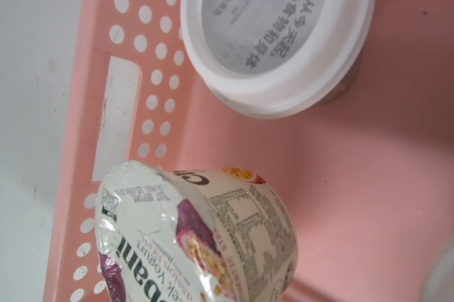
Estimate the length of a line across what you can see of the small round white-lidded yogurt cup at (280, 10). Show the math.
True size ≈ 7.1 cm
Edge pixels: (181, 10), (372, 10)
Apparent size = 372 − 181 = 191 px
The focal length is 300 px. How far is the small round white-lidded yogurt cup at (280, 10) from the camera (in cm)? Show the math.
Depth = focal length × true size ÷ apparent size = 300 × 7.1 ÷ 191 = 11.2 cm
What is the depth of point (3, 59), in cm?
37.8
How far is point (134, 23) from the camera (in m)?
0.17
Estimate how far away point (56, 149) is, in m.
0.32
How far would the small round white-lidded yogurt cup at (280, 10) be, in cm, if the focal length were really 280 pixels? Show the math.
Depth = focal length × true size ÷ apparent size = 280 × 7.1 ÷ 191 = 10.4 cm
